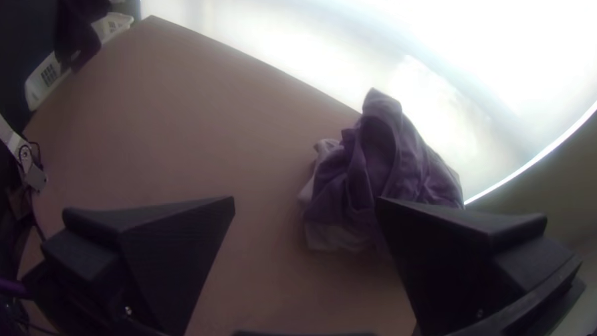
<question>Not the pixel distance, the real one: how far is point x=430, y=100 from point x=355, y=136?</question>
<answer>It's about 16.8 in.</answer>
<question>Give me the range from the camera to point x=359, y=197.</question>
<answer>Roughly 12.7 in.</answer>
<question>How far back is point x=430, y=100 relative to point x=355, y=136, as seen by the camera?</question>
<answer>10.0 in.</answer>
